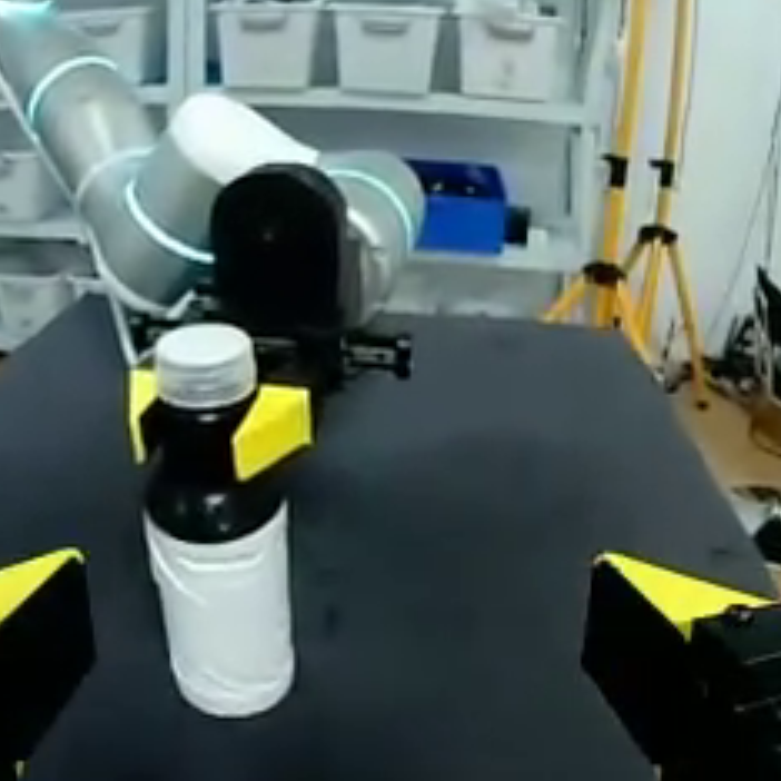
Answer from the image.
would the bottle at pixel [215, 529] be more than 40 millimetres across Yep.
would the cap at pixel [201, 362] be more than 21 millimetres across Yep.
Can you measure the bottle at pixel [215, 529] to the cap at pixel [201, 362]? Roughly 70 millimetres.
